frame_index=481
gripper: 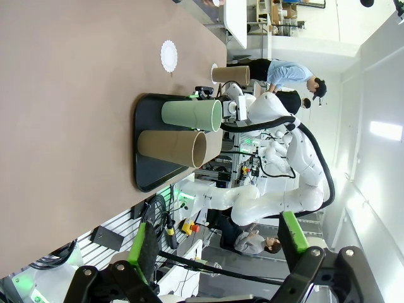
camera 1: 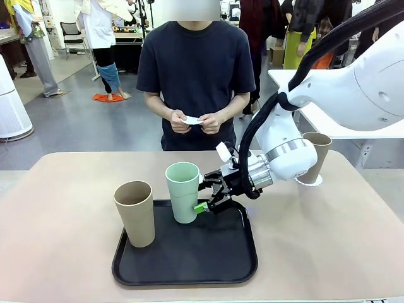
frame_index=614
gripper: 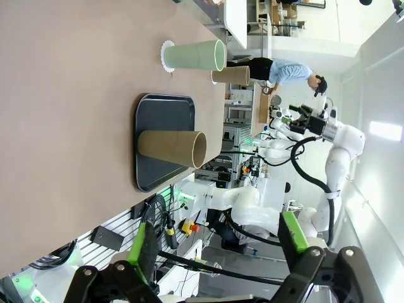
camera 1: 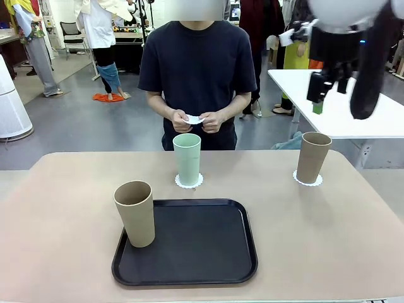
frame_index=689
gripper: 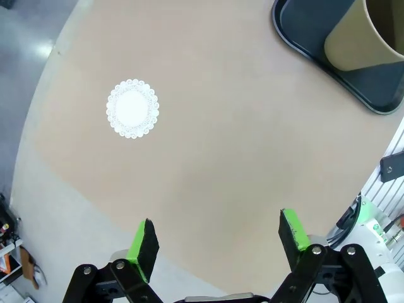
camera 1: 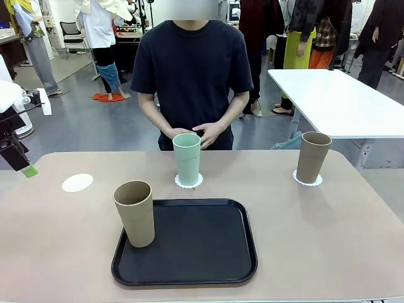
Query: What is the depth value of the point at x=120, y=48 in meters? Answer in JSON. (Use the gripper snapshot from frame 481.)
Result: {"answer_m": 0.45}
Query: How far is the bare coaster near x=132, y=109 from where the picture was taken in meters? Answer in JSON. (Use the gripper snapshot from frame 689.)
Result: {"answer_m": 0.36}
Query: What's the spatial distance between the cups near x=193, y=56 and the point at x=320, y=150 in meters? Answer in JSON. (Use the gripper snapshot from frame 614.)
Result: {"answer_m": 4.52}
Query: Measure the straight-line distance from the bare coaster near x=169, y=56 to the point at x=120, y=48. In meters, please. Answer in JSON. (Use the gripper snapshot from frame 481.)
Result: {"answer_m": 0.21}
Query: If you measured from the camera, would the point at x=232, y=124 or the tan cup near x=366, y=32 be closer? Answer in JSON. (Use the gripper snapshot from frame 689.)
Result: {"answer": "tan cup near x=366, y=32"}
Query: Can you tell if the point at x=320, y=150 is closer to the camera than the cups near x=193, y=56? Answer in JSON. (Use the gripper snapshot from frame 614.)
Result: {"answer": false}
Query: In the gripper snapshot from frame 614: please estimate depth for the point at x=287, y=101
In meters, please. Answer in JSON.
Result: {"answer_m": 4.68}
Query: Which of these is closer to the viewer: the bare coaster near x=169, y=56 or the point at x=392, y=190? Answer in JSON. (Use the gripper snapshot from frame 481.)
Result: {"answer": "bare coaster near x=169, y=56"}
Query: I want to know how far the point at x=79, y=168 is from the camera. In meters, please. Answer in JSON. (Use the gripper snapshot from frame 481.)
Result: {"answer_m": 0.40}
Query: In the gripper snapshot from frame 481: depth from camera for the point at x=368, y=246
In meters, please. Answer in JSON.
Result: {"answer_m": 2.62}
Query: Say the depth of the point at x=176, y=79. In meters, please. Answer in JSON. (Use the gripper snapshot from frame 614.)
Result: {"answer_m": 0.69}
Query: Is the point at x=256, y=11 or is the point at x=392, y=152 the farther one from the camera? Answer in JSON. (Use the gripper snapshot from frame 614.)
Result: {"answer": "point at x=256, y=11"}
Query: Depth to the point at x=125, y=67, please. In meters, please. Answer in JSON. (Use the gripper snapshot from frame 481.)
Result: {"answer_m": 0.47}
